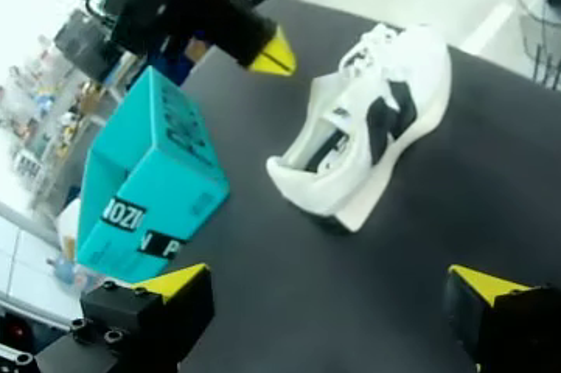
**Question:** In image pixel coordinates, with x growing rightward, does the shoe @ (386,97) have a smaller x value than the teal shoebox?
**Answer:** No.

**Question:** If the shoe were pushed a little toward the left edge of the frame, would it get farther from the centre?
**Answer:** No.

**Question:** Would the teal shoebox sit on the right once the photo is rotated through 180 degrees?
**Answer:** Yes.

